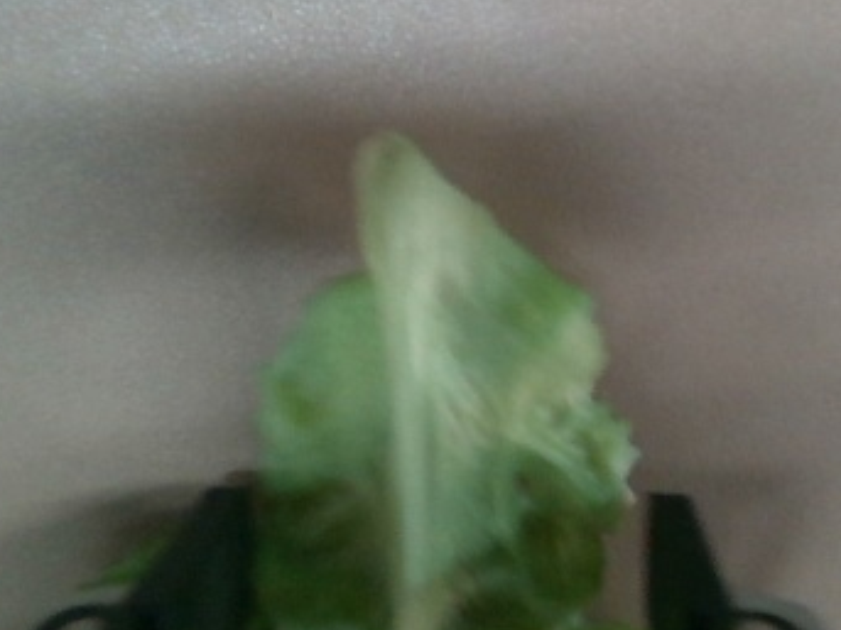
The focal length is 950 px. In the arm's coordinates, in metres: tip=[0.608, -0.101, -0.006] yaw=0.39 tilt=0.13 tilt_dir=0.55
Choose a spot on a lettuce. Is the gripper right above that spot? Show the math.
Lettuce: at (445, 457)
Going straight down, the gripper lands at: (456, 535)
Error right in the picture ≈ -0.002 m
Error up in the picture ≈ 0.026 m
Picture right, in the arm's axes = (cos(yaw), sin(yaw)) = (cos(0.39), sin(0.39)) = (0.925, 0.380)
Picture up, in the arm's axes = (-sin(yaw), cos(yaw)) = (-0.380, 0.925)
Move = error right * picture right + error up * picture up = -0.002 * (0.925, 0.380) + 0.026 * (-0.380, 0.925) = (-0.012, 0.023) m
Goal = tip + move = (0.608, -0.101) + (-0.012, 0.023) = (0.596, -0.078) m
Distance to move = sqrt((-0.012)^2 + 0.023^2) = 0.026 m
Lined up (within 0.02 m)? 0.026 >= 0.02, so no
